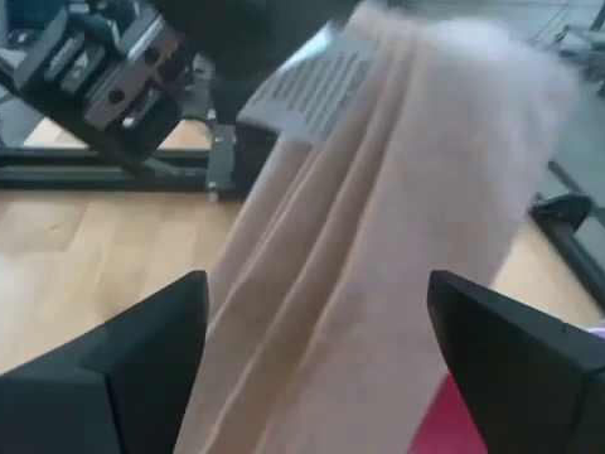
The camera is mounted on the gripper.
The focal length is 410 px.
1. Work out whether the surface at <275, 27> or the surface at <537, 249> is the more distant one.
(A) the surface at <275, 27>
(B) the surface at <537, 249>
(B)
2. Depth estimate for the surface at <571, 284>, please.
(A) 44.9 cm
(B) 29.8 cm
(A)
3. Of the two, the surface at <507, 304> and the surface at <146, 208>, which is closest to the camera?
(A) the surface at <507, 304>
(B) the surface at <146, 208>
(A)
